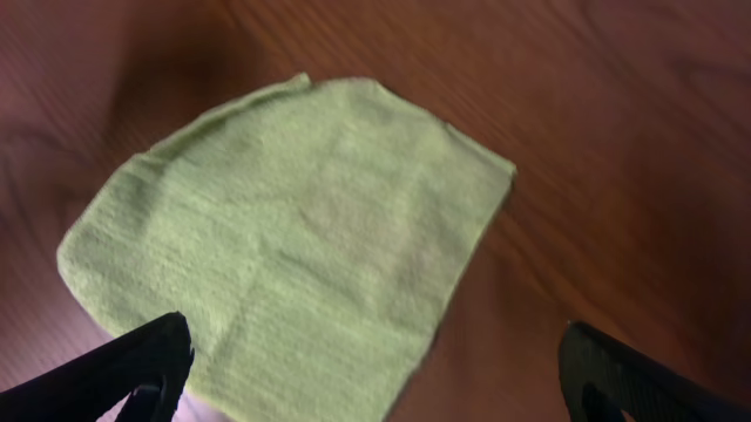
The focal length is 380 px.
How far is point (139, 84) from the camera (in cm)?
35.3
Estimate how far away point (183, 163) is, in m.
0.335
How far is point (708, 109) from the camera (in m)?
0.332
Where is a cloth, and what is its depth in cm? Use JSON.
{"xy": [288, 226], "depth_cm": 32.3}
